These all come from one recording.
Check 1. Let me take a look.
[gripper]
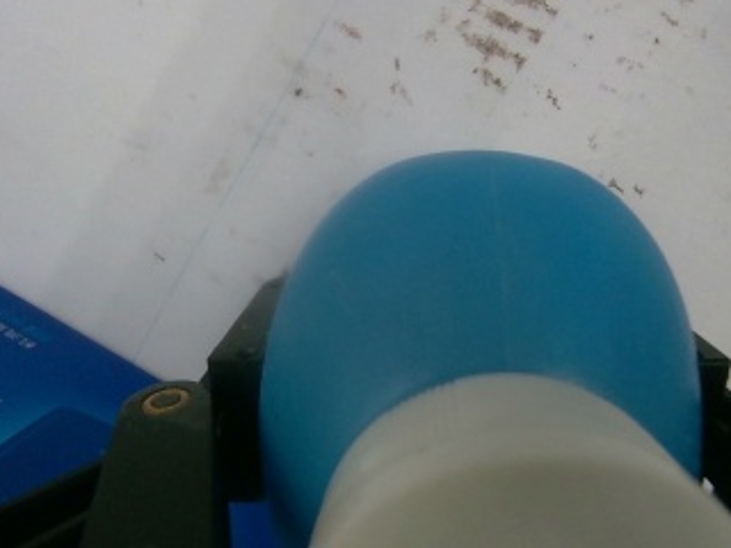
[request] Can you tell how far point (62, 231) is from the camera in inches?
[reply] approx. 8.8in
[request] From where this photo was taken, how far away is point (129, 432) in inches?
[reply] approx. 2.7in
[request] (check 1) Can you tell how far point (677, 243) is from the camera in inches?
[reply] approx. 8.1in
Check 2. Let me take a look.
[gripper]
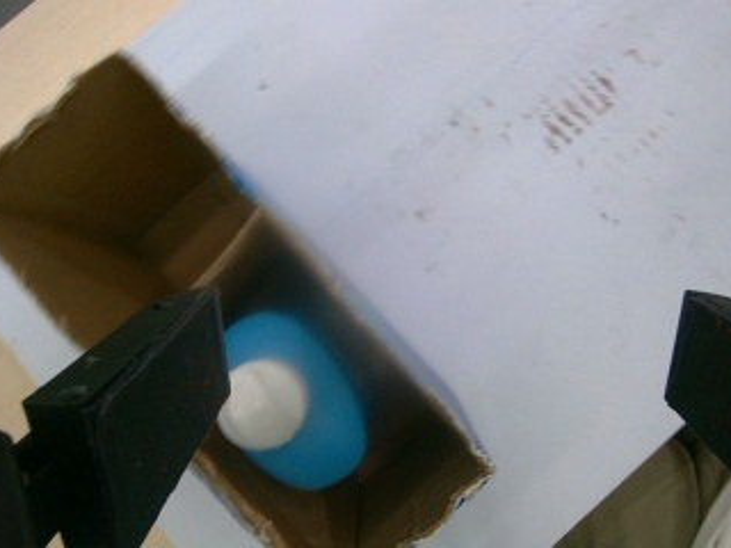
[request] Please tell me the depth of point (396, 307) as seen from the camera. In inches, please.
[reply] approx. 14.6in
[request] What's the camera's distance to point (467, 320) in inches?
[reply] approx. 14.6in
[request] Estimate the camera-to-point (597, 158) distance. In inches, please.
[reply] approx. 14.7in
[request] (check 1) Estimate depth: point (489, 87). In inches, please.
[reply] approx. 7.8in
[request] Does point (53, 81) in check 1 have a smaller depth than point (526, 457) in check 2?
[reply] yes
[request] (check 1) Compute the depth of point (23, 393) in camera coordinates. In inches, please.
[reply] approx. 7.2in
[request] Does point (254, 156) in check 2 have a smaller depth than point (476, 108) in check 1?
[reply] no
